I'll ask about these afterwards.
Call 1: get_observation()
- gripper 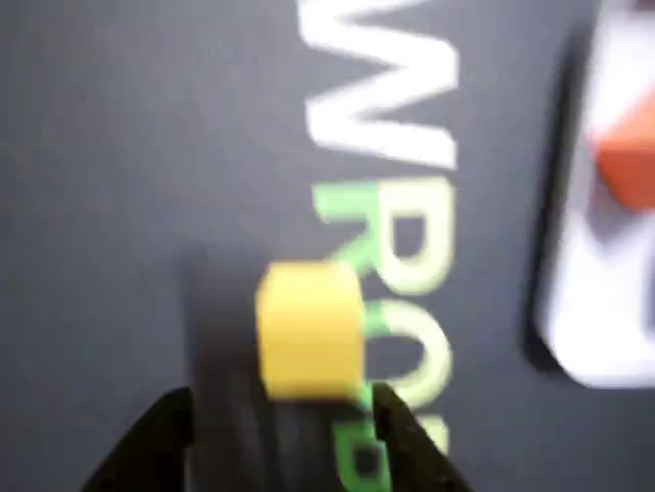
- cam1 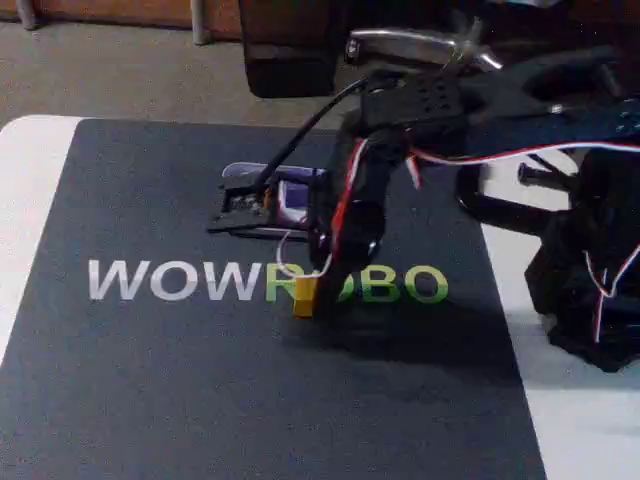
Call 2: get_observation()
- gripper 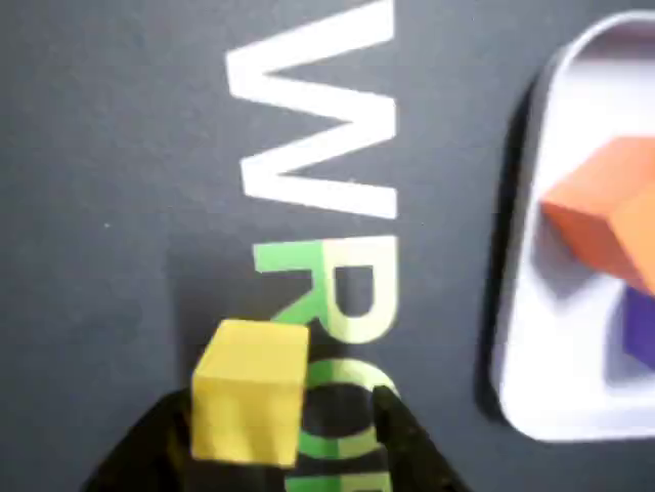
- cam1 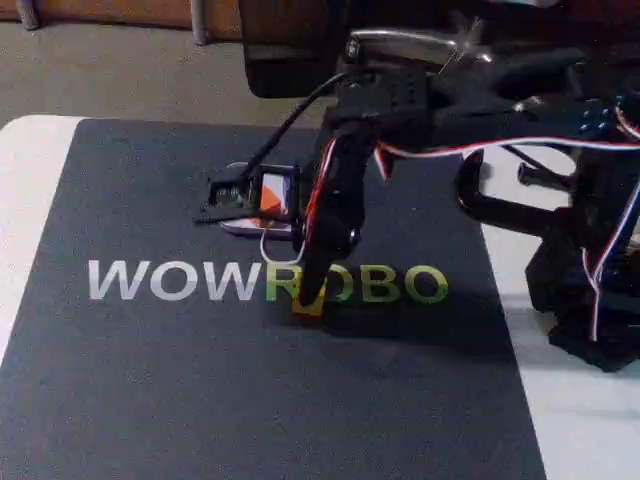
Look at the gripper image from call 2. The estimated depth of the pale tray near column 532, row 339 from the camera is 10 centimeters.
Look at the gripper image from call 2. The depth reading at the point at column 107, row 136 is 9 centimeters.
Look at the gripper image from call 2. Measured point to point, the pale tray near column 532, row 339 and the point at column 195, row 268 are 10 centimeters apart.
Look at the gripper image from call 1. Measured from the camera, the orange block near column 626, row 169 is 9 centimeters away.
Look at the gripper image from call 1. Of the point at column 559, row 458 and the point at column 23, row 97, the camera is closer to the point at column 23, row 97.
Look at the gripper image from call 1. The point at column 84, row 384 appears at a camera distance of 12 centimeters.
